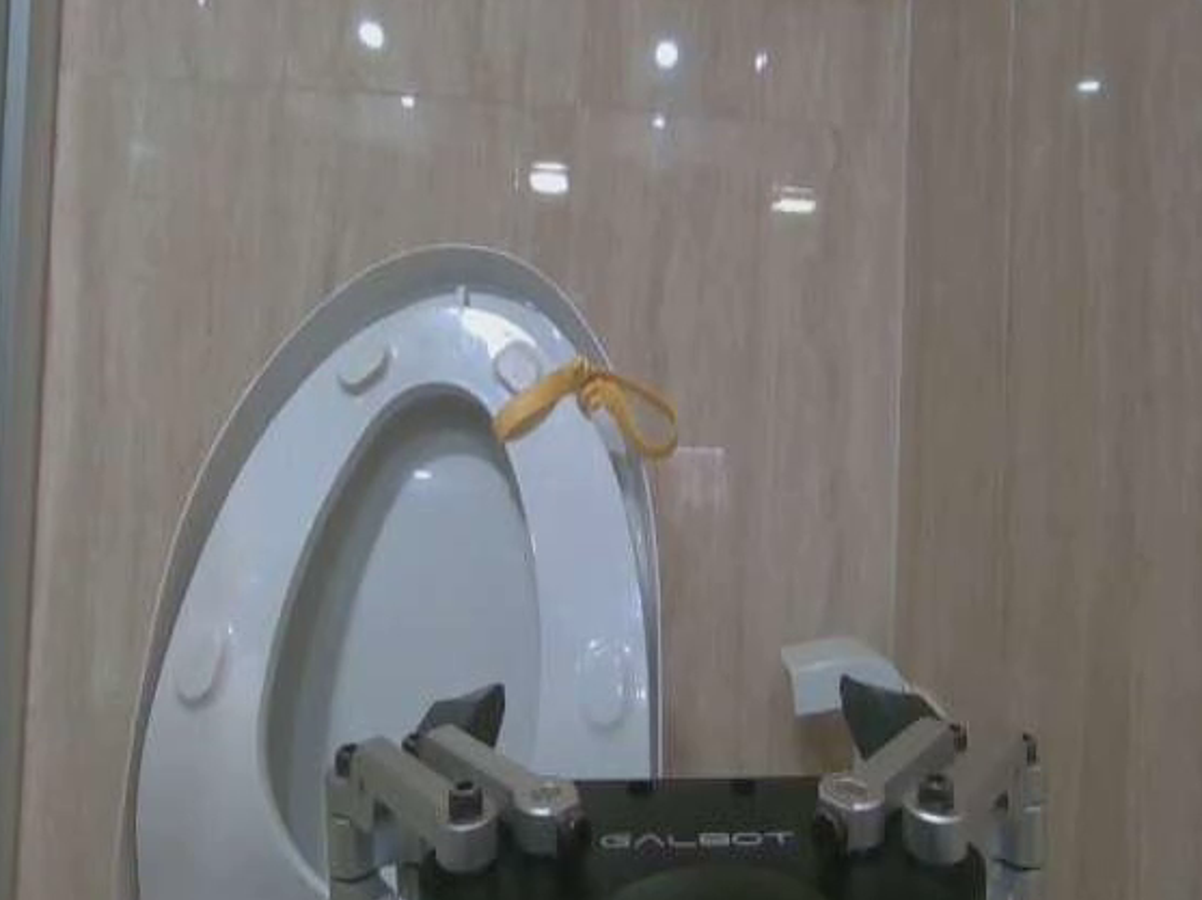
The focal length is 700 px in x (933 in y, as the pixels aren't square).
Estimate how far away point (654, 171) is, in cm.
71.8
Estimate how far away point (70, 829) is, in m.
0.666
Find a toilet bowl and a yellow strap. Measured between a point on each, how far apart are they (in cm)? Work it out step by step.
Toilet bowl: at (376, 560), depth ~ 58.0 cm
Yellow strap: at (603, 391), depth ~ 54.9 cm
Offset across the image ~ 21.6 cm
Depth offset = 58.0 - 54.9 = 3.1 cm
Total distance = sqrt(offset across the image**2 + depth offset**2) = sqrt(21.6**2 + 3.1**2) = 21.8 cm
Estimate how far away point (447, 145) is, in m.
0.732
